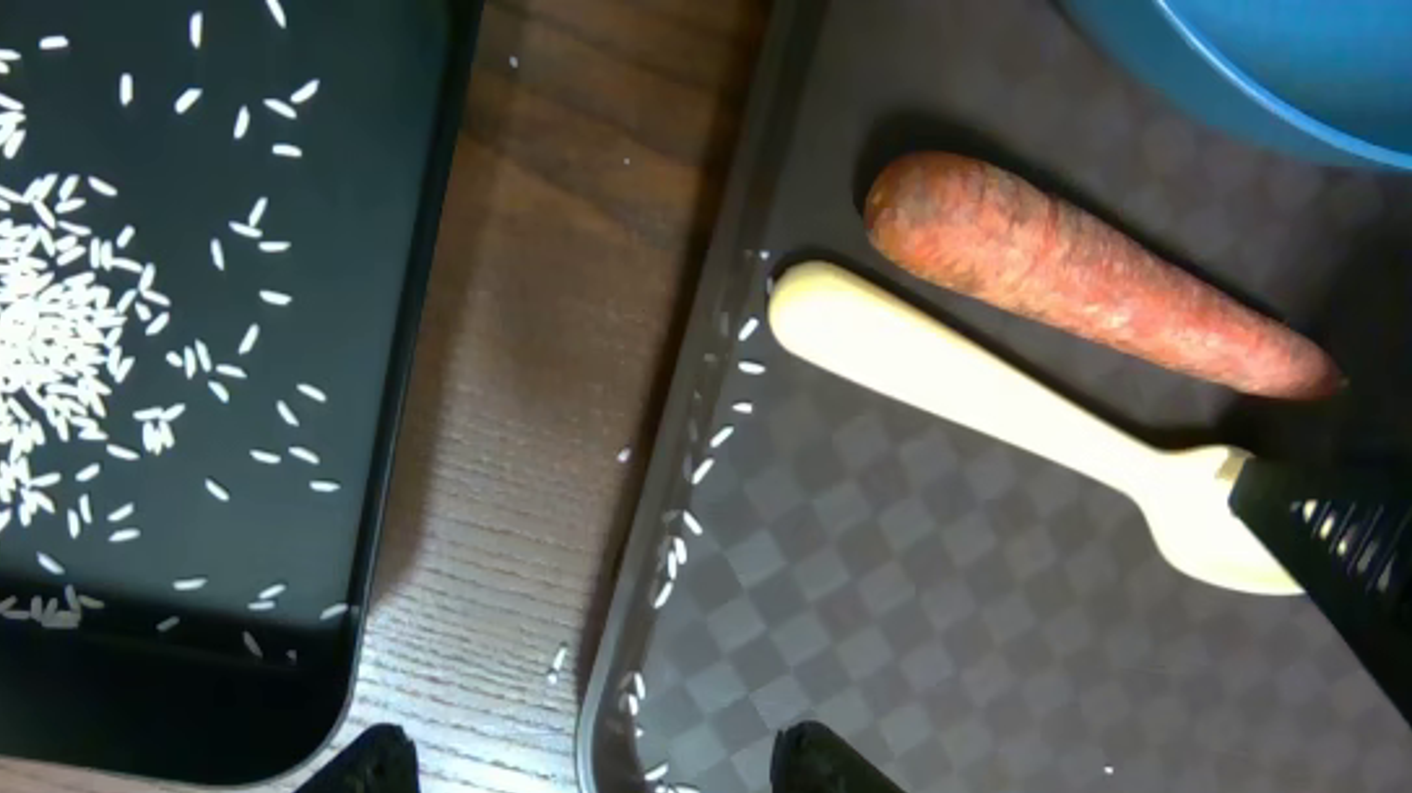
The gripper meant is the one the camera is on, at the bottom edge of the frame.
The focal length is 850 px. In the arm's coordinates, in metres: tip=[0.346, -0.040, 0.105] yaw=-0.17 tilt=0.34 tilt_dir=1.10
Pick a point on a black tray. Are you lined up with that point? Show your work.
Black tray: at (123, 698)
Spot straight below the gripper: (536, 542)
Error right in the picture ≈ -0.092 m
Error up in the picture ≈ -0.030 m
Picture right, in the arm's axes = (cos(yaw), sin(yaw)) = (cos(-0.17), sin(-0.17)) = (0.986, -0.169)
Picture up, in the arm's axes = (-sin(yaw), cos(yaw)) = (0.169, 0.986)
Move = error right * picture right + error up * picture up = -0.092 * (0.986, -0.169) + (-0.030) * (0.169, 0.986) = (-0.096, -0.014) m
New position = tip + move = (0.346, -0.040) + (-0.096, -0.014) = (0.250, -0.054) m
Distance to move = sqrt((-0.096)^2 + (-0.014)^2) = 0.097 m
Lined up (within 0.02 m)? 0.097 >= 0.02, so no
